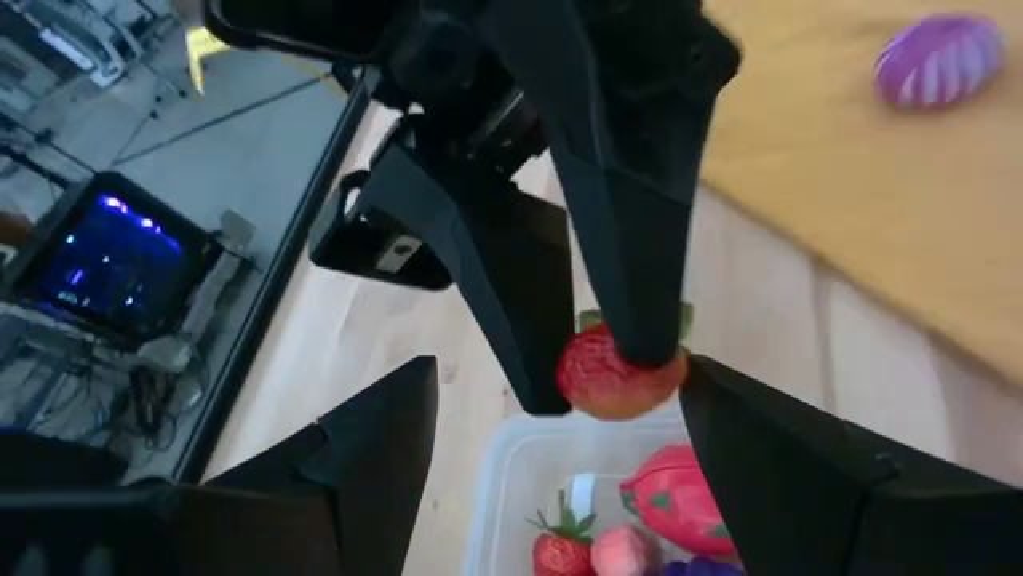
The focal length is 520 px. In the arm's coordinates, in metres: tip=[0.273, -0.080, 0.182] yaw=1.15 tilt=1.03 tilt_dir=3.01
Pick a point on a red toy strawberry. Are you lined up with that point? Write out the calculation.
Red toy strawberry: at (620, 372)
Spot straight below the gripper: (563, 382)
Offset right in the picture ≈ 0.014 m
Offset up in the picture ≈ -0.005 m
Picture right, in the arm's axes = (cos(yaw), sin(yaw)) = (cos(1.15), sin(1.15)) = (0.408, 0.913)
Picture up, in the arm's axes = (-sin(yaw), cos(yaw)) = (-0.913, 0.408)
Move = offset right · picture right + offset up · picture up = 0.014 · (0.408, 0.913) + (-0.005) · (-0.913, 0.408) = (0.010, 0.011) m
Goal = tip + move = (0.273, -0.080) + (0.010, 0.011) = (0.283, -0.069) m
Length of the move = √(0.010² + 0.011²) = 0.015 m
Lined up (within 0.02 m)? 0.015 < 0.02, so yes
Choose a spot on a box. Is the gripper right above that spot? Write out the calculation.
Box: at (641, 512)
Spot straight below the gripper: (563, 382)
Offset right in the picture ≈ -0.022 m, after correcting for the viewing angle (in raw pixels, the point is right of the landing spot)
Offset up in the picture ≈ 0.007 m, after correcting for the viewing angle (in raw pixels, the point is below the landing spot)
Picture right, in the arm's axes = (cos(yaw), sin(yaw)) = (cos(1.15), sin(1.15)) = (0.408, 0.913)
Picture up, in the arm's axes = (-sin(yaw), cos(yaw)) = (-0.913, 0.408)
Move = offset right · picture right + offset up · picture up = -0.022 · (0.408, 0.913) + 0.007 · (-0.913, 0.408) = (-0.015, -0.017) m
Goal = tip + move = (0.273, -0.080) + (-0.015, -0.017) = (0.258, -0.097) m
Length of the move = √((-0.015)² + (-0.017)²) = 0.023 m
Lined up (within 0.02 m)? 0.023 ≥ 0.02, so no
